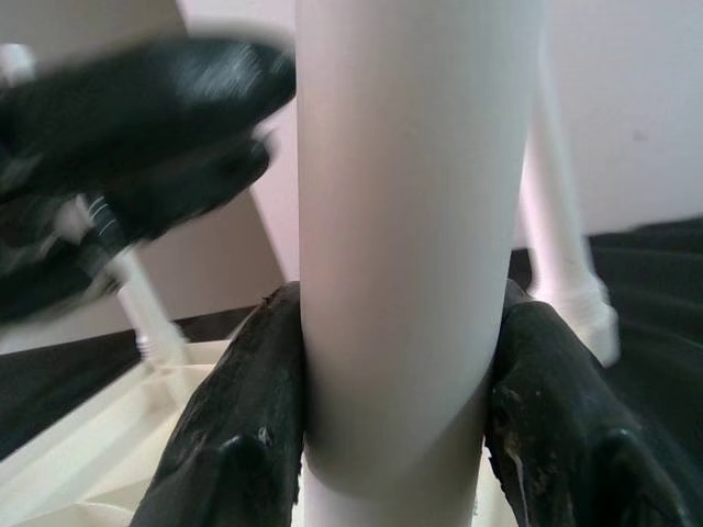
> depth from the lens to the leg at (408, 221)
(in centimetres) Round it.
6 cm from the camera.
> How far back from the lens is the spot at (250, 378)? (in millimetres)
The camera is 62 mm from the spot at (250, 378).
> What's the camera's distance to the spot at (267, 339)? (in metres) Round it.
Looks like 0.07 m.
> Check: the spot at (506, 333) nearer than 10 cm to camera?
yes
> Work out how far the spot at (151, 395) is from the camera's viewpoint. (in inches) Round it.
Approximately 17 in.
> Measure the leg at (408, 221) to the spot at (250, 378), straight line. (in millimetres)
It comes to 31 mm.
